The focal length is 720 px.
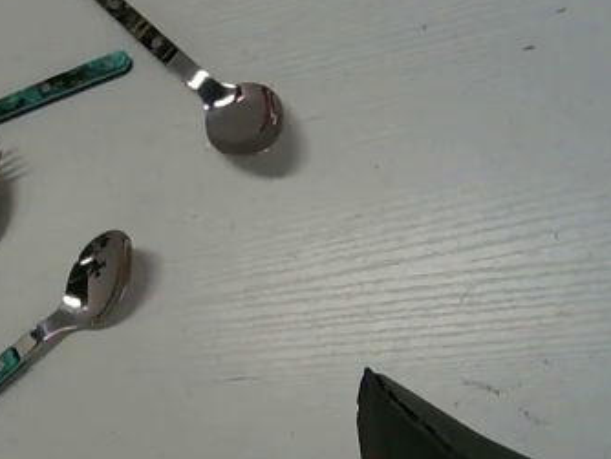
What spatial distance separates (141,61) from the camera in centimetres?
43.2

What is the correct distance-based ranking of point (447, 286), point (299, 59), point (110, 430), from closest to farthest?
point (447, 286)
point (110, 430)
point (299, 59)

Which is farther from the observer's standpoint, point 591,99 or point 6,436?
point 6,436

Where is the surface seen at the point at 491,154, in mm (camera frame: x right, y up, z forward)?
(85, 34, 356)

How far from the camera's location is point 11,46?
466 millimetres

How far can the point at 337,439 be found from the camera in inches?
13.17

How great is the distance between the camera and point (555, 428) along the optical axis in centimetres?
31.2

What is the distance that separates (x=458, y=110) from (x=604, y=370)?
13.7 cm

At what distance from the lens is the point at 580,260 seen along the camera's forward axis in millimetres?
331

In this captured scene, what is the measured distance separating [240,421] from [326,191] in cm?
12.4

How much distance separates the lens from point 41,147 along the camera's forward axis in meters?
0.436

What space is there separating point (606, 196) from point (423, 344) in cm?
10.0

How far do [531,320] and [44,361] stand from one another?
258 millimetres

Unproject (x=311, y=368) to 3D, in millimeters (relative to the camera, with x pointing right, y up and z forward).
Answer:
(3, -68, 348)

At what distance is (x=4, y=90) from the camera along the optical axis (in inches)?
18.03

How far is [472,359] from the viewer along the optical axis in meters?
0.330

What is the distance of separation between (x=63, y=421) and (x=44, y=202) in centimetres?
13.4

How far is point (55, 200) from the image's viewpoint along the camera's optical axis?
42.1 cm

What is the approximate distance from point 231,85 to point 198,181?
0.055 m

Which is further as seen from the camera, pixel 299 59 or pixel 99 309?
pixel 299 59

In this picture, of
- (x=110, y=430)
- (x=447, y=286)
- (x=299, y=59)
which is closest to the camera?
(x=447, y=286)

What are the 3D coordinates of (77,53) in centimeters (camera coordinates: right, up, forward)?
(-14.3, 11.0, 44.7)
